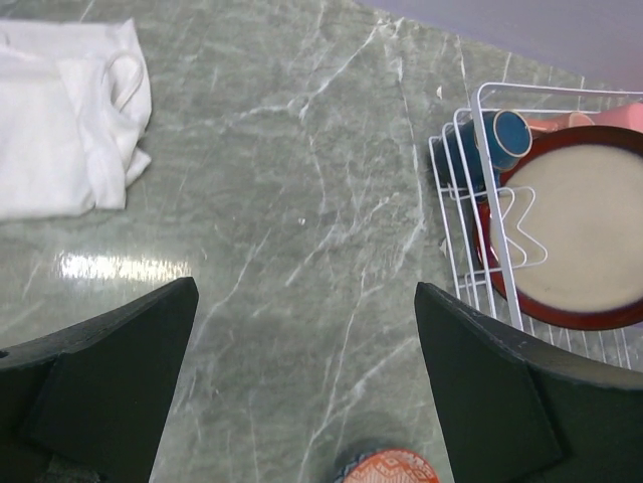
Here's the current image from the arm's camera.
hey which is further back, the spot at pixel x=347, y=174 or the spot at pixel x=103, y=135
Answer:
The spot at pixel x=347, y=174
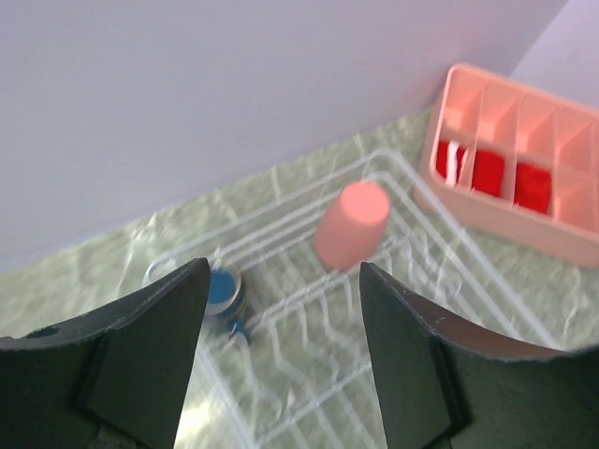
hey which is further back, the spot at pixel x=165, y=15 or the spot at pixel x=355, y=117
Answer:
The spot at pixel x=355, y=117
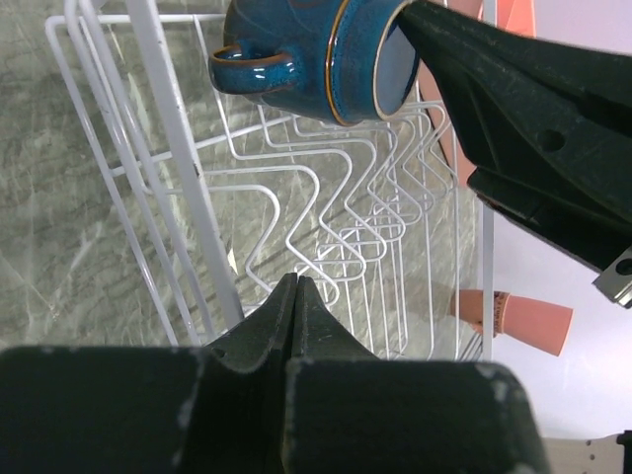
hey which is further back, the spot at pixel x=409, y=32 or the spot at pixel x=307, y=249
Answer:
The spot at pixel x=307, y=249
